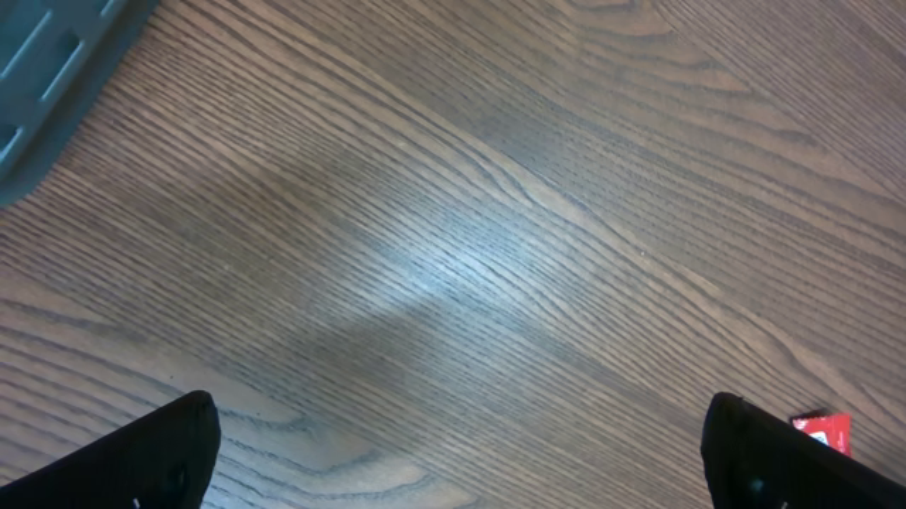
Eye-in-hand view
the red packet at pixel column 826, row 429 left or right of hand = right
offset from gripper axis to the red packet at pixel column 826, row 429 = right: 0.229 m, down: 0.147 m
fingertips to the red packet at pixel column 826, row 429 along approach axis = 0.135 m
